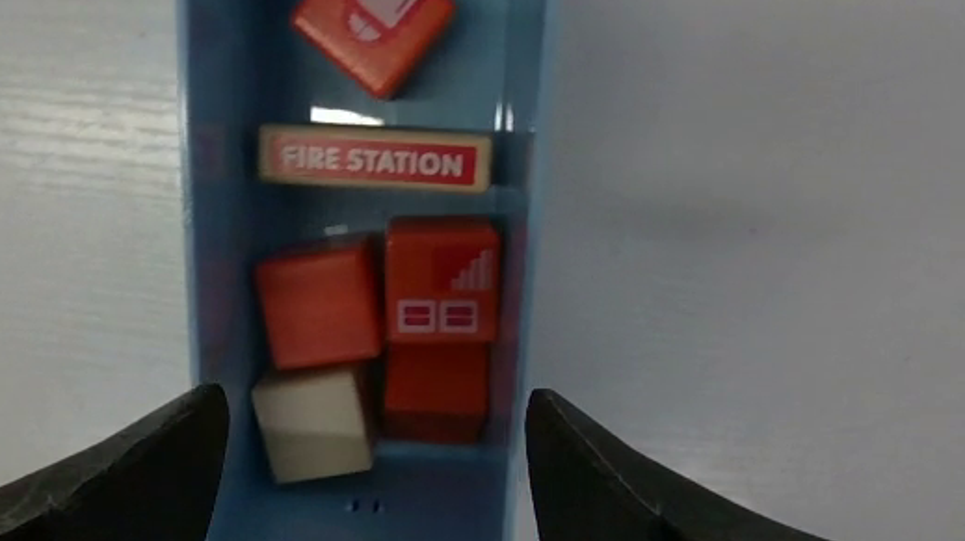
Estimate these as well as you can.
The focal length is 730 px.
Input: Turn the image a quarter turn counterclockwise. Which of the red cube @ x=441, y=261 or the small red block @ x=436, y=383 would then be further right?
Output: the small red block
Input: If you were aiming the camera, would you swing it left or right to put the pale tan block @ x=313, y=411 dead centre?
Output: left
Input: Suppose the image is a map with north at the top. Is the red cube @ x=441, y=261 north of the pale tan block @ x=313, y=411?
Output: yes
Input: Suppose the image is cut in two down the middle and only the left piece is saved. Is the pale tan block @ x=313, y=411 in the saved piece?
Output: yes
